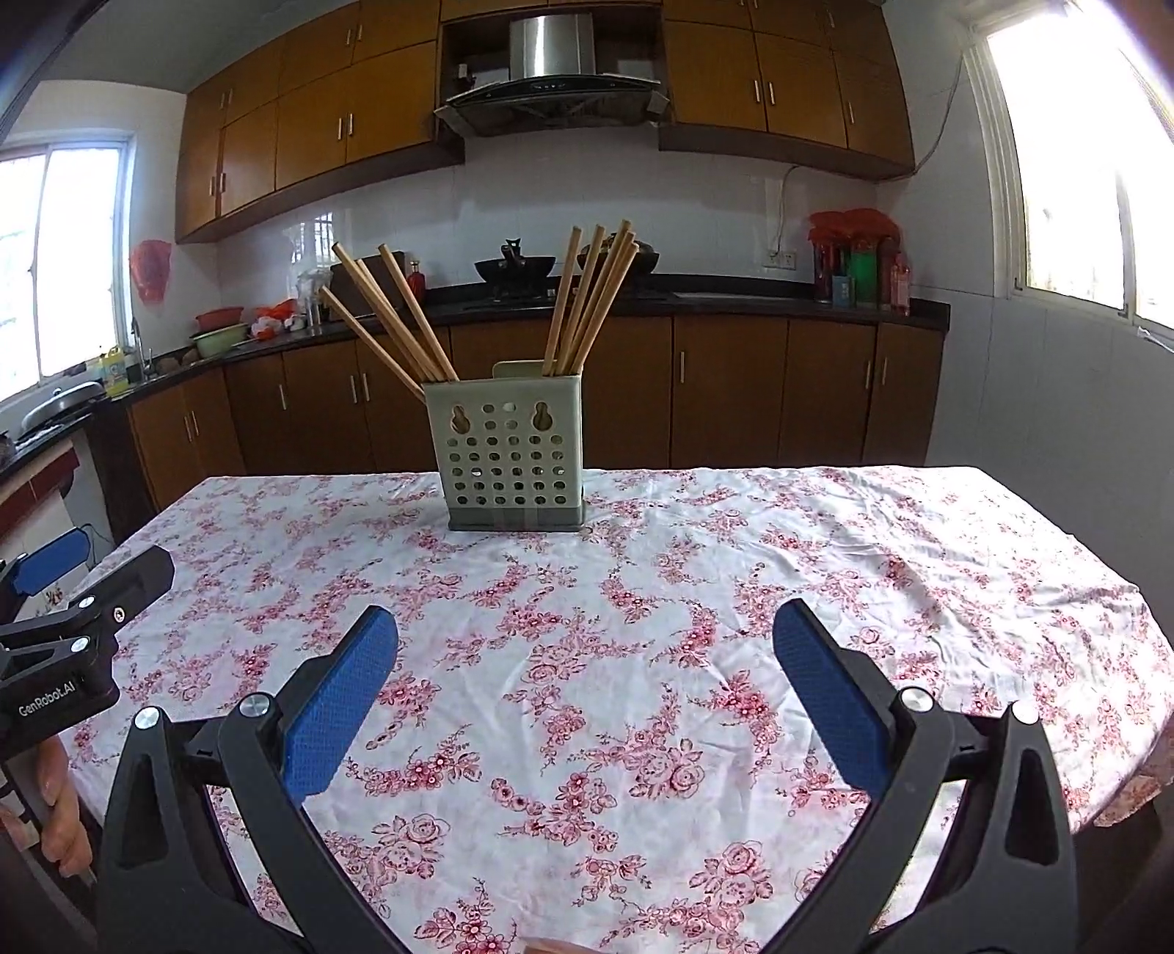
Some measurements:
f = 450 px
[request] The bamboo chopstick seen at (x=560, y=306) and the utensil holder seen at (x=507, y=435): which one is nearer to the camera?
1) the utensil holder 2) the bamboo chopstick
[reply] 2) the bamboo chopstick
[request] Find the true width of the utensil holder seen at (x=507, y=435).
1) 87 millimetres 2) 128 millimetres
[reply] 2) 128 millimetres
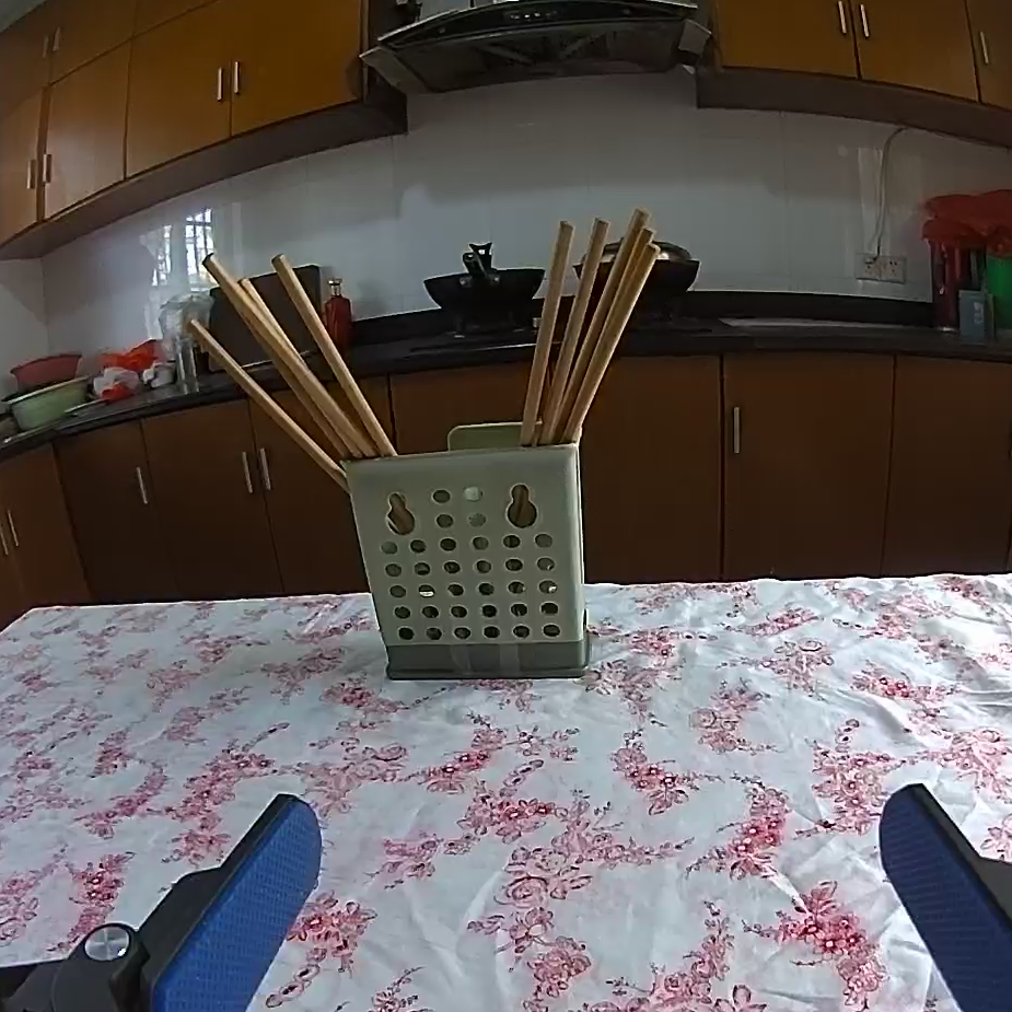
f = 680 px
[request] The bamboo chopstick seen at (x=350, y=393) and the utensil holder seen at (x=472, y=536): which one is nearer to the camera?
1) the bamboo chopstick 2) the utensil holder
[reply] 1) the bamboo chopstick
